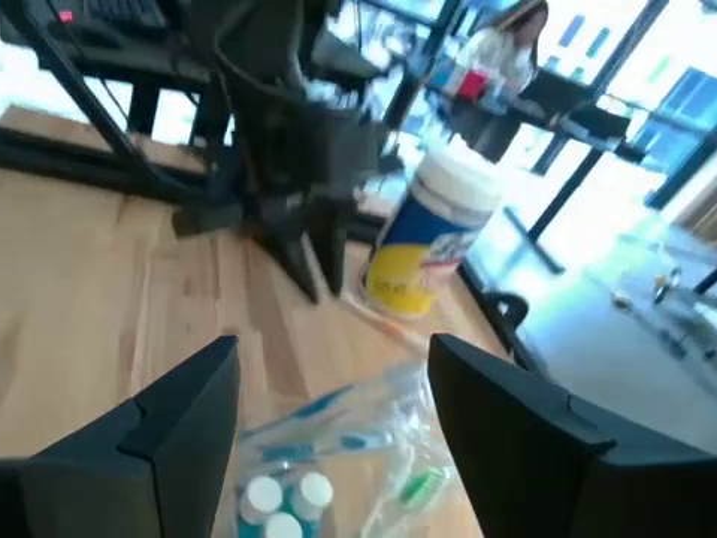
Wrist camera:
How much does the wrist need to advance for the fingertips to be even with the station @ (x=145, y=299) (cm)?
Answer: Close to 37.3cm.
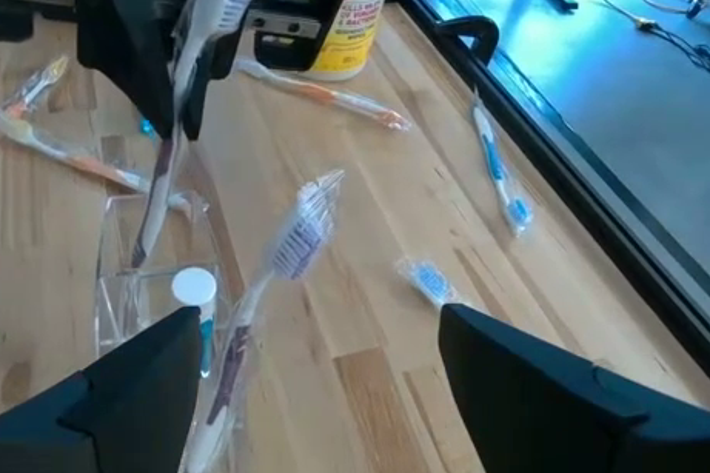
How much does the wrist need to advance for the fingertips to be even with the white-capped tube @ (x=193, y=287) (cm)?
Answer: Close to 13.1cm.
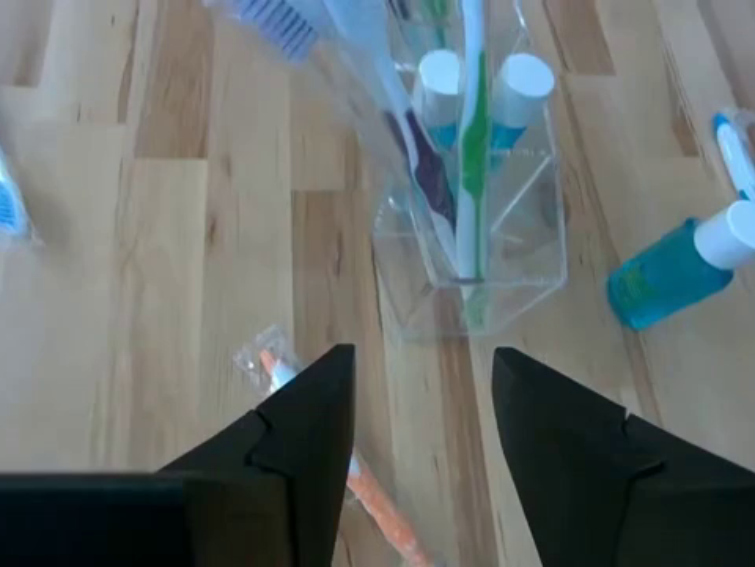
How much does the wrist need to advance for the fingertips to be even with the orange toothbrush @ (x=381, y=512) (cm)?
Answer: Close to 8.4cm.
